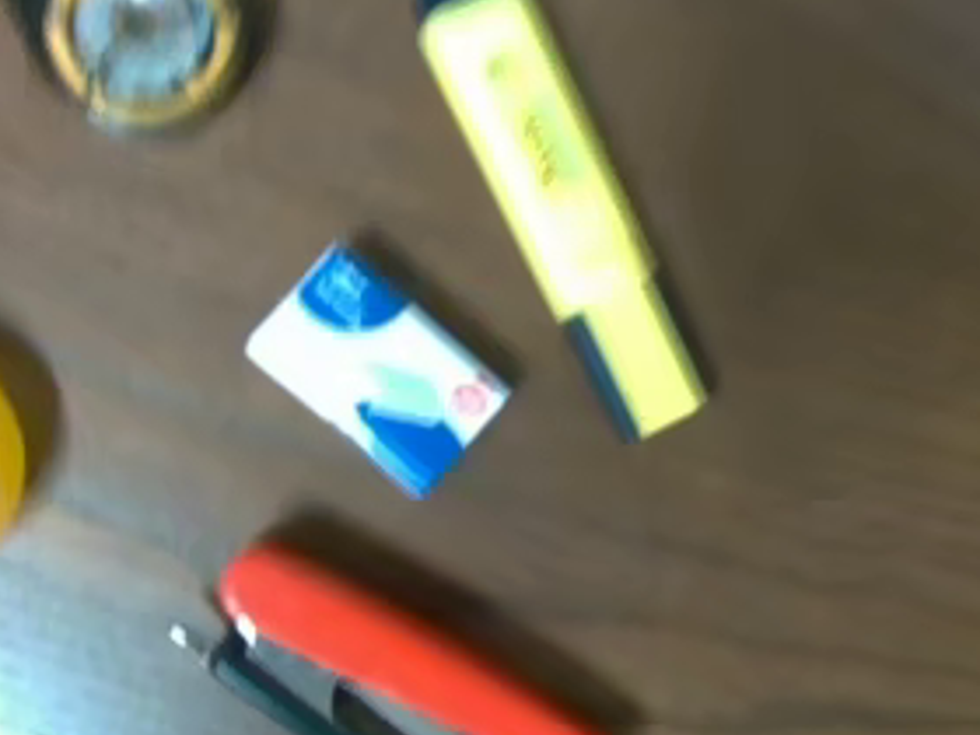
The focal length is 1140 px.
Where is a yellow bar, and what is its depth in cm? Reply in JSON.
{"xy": [484, 36], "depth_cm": 25.6}
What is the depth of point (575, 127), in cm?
26.2
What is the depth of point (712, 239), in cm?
28.3
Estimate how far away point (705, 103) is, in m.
0.281
